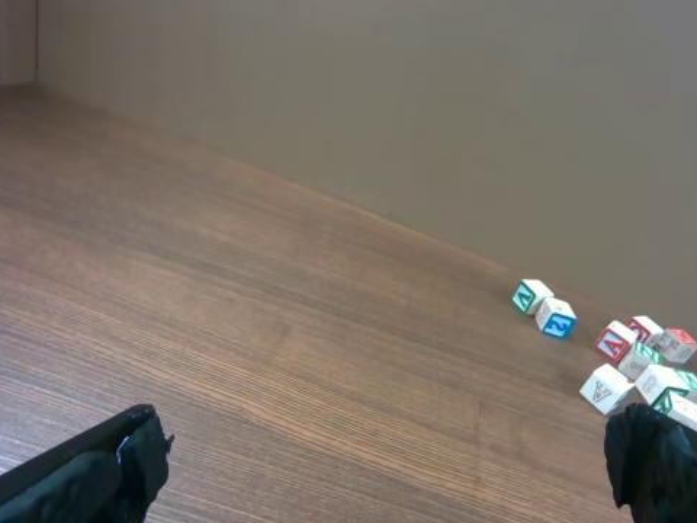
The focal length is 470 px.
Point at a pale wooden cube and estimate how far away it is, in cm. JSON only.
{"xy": [606, 387], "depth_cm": 42.3}
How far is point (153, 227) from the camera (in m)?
0.44
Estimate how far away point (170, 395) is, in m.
0.29
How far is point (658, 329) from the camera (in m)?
0.56
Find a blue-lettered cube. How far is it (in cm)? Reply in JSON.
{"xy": [555, 317], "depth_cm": 50.9}
